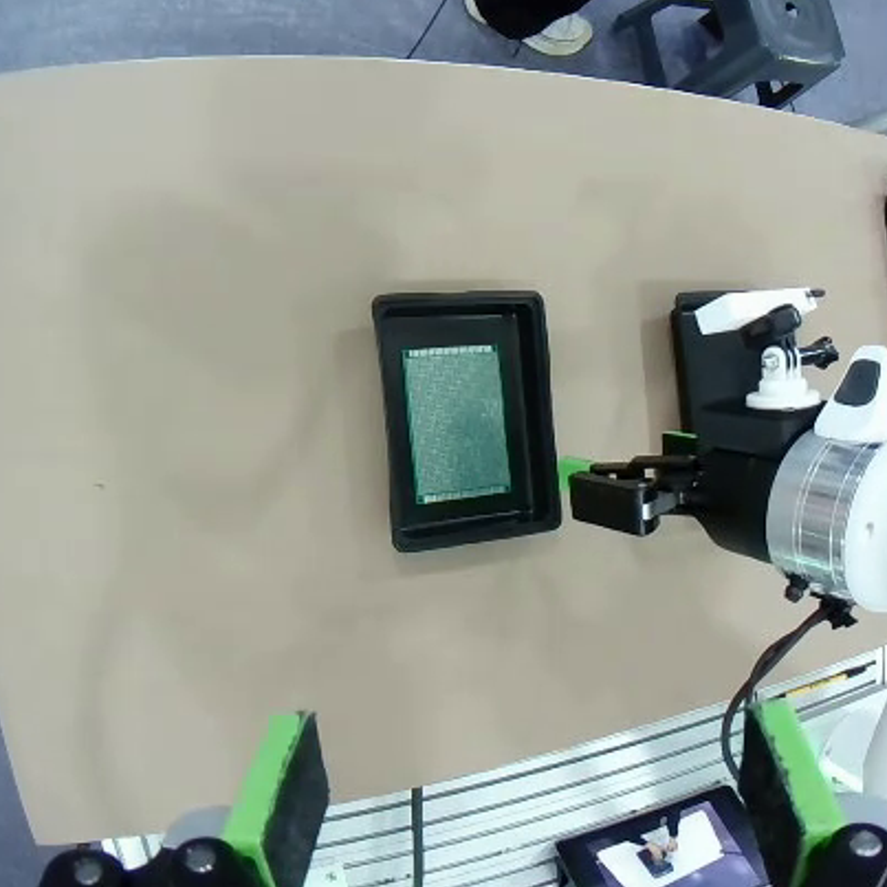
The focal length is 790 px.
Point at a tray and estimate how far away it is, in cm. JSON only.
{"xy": [533, 412], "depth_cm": 63.1}
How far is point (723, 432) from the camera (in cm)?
42.3
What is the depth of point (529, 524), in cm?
62.2
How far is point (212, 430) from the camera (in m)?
0.544
